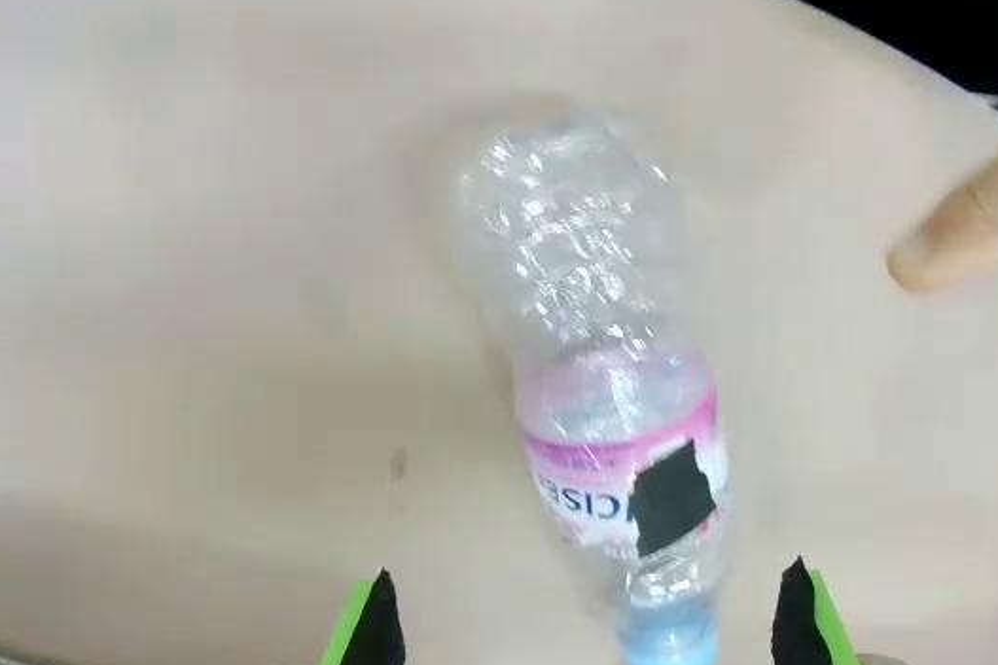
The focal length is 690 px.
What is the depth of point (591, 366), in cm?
15.7
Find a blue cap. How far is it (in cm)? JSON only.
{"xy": [684, 656], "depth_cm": 20.9}
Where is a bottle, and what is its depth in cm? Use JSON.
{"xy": [574, 220], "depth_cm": 14.6}
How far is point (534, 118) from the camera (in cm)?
18.1
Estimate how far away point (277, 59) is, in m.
0.160
